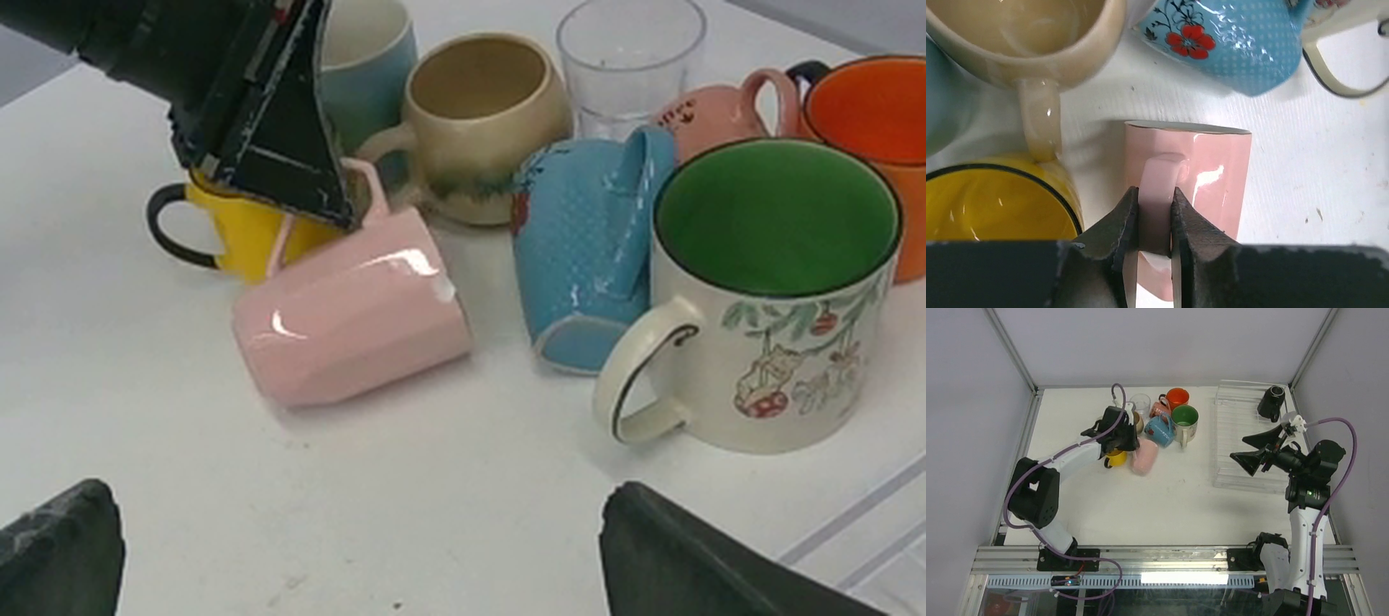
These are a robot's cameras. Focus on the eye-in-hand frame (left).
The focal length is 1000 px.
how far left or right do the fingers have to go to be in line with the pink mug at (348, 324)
1.1 centimeters left
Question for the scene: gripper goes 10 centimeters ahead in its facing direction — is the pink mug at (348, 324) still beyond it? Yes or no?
yes
